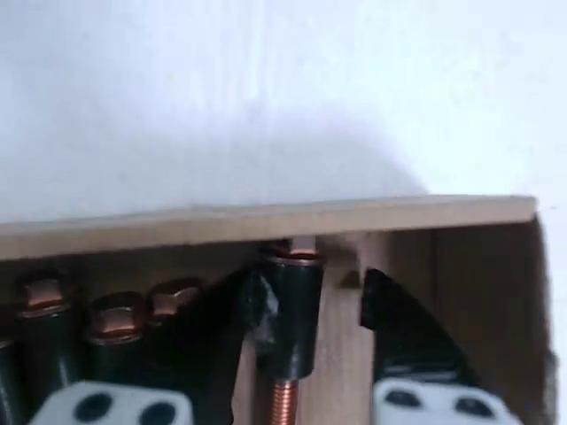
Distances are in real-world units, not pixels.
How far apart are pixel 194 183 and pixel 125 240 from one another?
5.6 cm

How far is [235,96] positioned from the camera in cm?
13.0

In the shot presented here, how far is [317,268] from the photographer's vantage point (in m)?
0.120

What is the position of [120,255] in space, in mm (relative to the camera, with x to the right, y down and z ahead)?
(-57, 14, 132)

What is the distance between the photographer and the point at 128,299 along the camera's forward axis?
12.3cm

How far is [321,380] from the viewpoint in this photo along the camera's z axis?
0.474 feet

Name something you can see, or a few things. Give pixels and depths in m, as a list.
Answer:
- copper bolt (281,402): 0.129 m
- black sleeve (291,310): 0.119 m

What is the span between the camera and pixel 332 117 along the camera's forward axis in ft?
0.431

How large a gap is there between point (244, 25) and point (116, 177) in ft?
0.209

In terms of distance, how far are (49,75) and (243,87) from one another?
60 mm

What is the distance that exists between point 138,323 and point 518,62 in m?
0.146

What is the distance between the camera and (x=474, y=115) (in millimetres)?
133

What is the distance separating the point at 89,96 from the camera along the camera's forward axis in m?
0.127

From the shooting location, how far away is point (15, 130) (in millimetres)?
126

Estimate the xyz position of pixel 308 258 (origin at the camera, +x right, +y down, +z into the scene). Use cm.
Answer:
(0.5, 1.4, 12.0)
